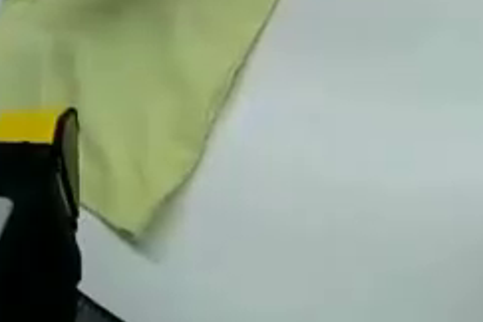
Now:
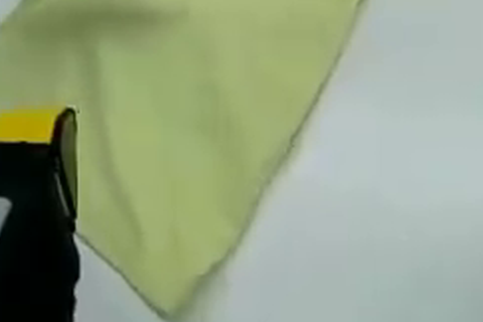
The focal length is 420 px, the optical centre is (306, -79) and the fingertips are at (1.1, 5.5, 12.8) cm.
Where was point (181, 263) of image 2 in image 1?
[146, 192]
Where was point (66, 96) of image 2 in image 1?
[48, 86]
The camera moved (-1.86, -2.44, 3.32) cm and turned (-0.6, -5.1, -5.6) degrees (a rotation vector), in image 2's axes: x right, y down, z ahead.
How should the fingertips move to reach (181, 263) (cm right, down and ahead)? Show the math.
Match in image 1: (146, 192)
Lens distortion: too large to triangulate
Depth by eye ≈ 11.9 cm
Right of the camera ≈ -4.9 cm
Down from the camera ≈ 13.5 cm
From the fingertips = (right, down, depth) − fingertips = (-4.9, 13.5, 11.9) − (1.1, 5.5, 12.8) = (-6.0, 8.0, -0.9) cm
Would closing now pinch that exact spot? no
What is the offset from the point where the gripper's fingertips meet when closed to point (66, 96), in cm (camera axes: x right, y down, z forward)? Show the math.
Match in image 1: (48, 86)
Lens distortion: too large to triangulate
Depth by eye ≈ 22.5 cm
Right of the camera ≈ -15.7 cm
Down from the camera ≈ 11.4 cm
From the fingertips = (right, down, depth) − fingertips = (-15.7, 11.4, 22.5) − (1.1, 5.5, 12.8) = (-16.8, 5.9, 9.7) cm
Would closing now pinch that exact spot? no
